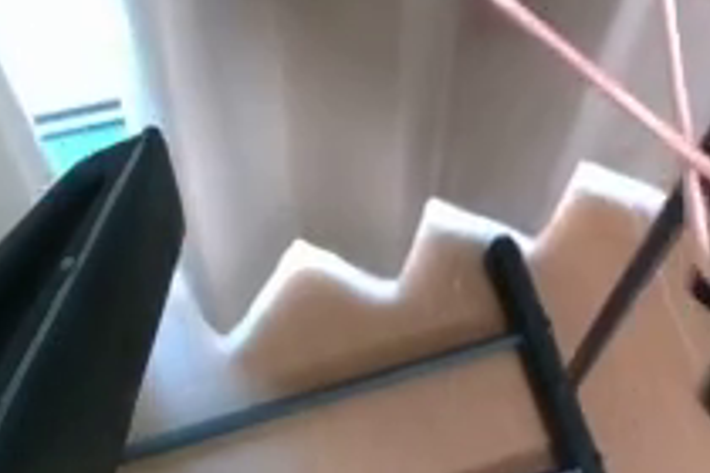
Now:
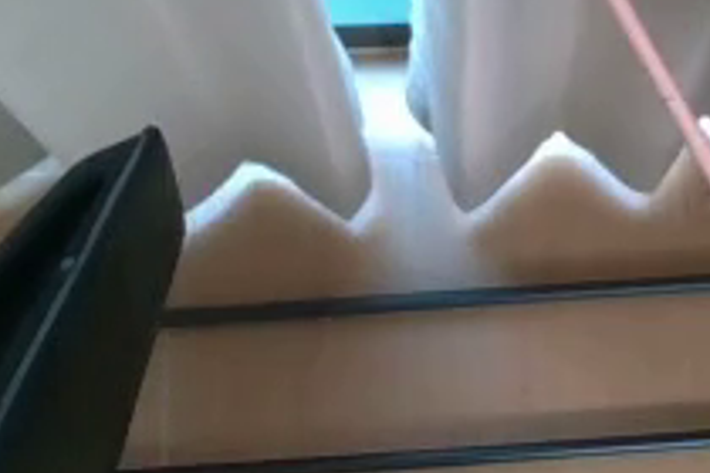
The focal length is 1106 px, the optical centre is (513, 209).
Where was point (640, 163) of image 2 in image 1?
[382, 251]
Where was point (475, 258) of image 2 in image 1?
[242, 379]
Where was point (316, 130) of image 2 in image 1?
hidden
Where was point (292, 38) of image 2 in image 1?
[12, 175]
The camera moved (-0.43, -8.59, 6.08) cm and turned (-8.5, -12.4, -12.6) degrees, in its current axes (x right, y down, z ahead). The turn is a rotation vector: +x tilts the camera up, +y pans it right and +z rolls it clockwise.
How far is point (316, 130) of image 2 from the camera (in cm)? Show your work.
In image 1: hidden, so can't triangulate
Depth by eye ≈ 96.6 cm
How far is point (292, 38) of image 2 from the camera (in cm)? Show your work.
In image 1: (12, 175)
Lens distortion: small
Without the rotation = (12, 175) rotated by (8.5, 12.4, 12.6) degrees = (305, -61)
Disparity in y = -61 − 38 = -99 px
Pixels from centre = -61 − 209 = -270 px
Depth = (focal length × move down − pixels from centre × move ahead) / disparity = (1106 × (-8.59) − (-270) × 6.08) / (-99) = (-9500.54 − (-1641.6)) / (-99) = -7858.94 / (-99) = 79.4 cm
